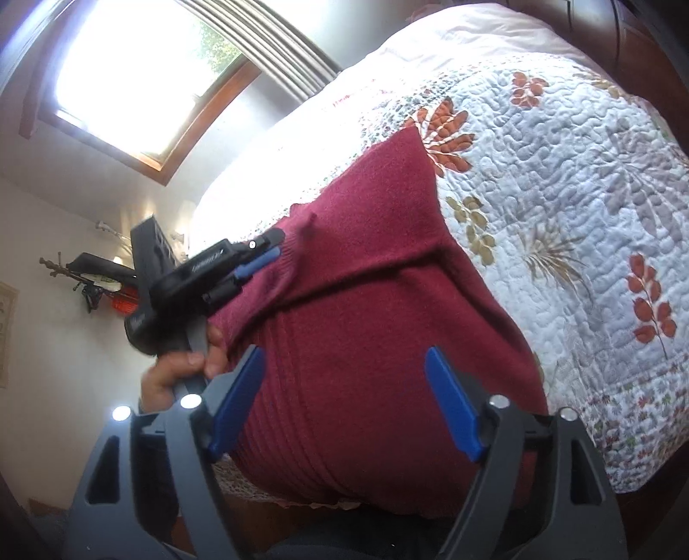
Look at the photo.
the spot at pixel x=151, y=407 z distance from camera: 20.3 cm
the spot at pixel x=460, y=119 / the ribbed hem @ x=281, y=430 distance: 47.5 cm
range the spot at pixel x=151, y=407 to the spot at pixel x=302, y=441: 17.3 cm
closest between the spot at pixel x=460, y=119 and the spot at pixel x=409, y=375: the spot at pixel x=409, y=375
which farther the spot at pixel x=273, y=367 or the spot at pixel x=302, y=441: the spot at pixel x=273, y=367
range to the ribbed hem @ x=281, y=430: 27.2 cm
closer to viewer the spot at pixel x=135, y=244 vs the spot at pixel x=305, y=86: the spot at pixel x=135, y=244
